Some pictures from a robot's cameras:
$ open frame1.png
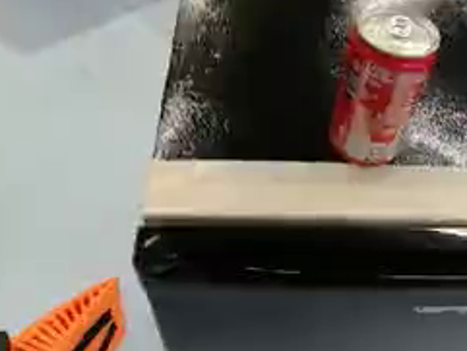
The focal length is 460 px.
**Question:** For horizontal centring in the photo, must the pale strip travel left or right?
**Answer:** left

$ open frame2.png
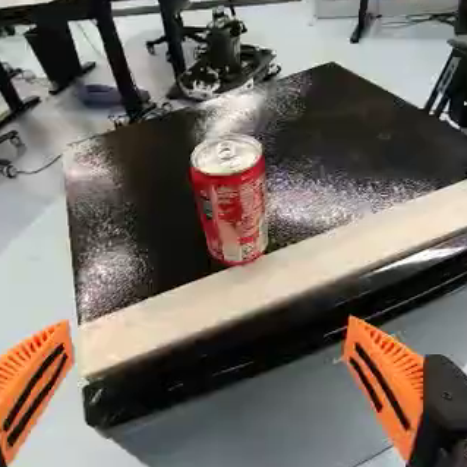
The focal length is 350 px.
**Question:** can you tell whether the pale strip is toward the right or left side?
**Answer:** left

